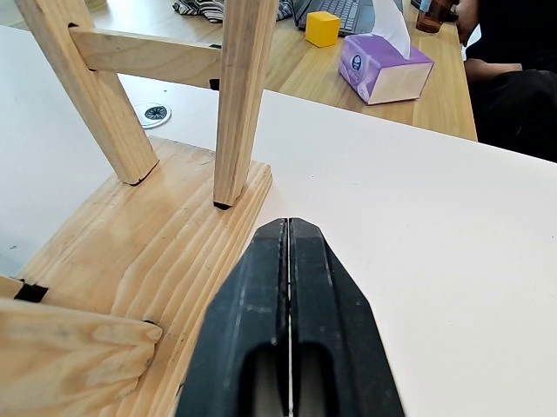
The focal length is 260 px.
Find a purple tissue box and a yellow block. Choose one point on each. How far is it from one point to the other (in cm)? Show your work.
Purple tissue box: at (383, 69), depth ≈ 38.2 cm
Yellow block: at (322, 29), depth ≈ 53.0 cm
Difference in the image plane ≈ 17.7 cm
Depth difference = 53.0 − 38.2 = 14.8 cm
Total distance = √(difference in the image plane² + depth difference²) = √(17.7² + 14.8²) = 23.1 cm
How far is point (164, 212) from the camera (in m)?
0.22
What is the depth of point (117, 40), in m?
0.15
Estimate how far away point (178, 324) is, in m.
0.17
